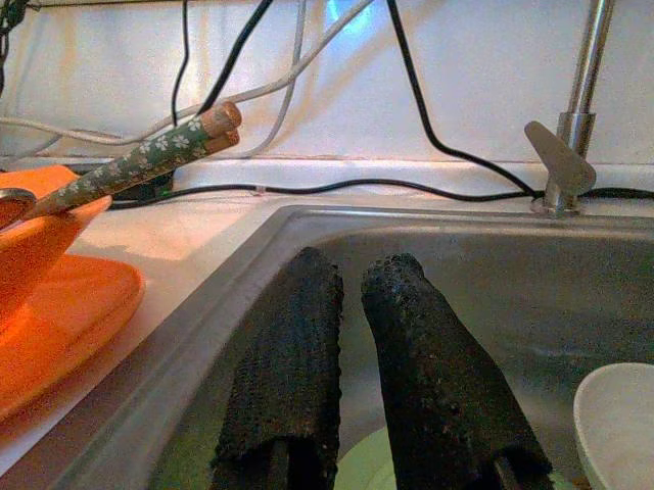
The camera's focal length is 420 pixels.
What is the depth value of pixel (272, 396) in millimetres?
Around 60 millimeters.

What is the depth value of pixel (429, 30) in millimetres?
Around 384 millimeters.

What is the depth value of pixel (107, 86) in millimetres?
Around 454 millimeters.

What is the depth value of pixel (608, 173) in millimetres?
Around 400 millimeters.

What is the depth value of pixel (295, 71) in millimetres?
Around 352 millimeters.

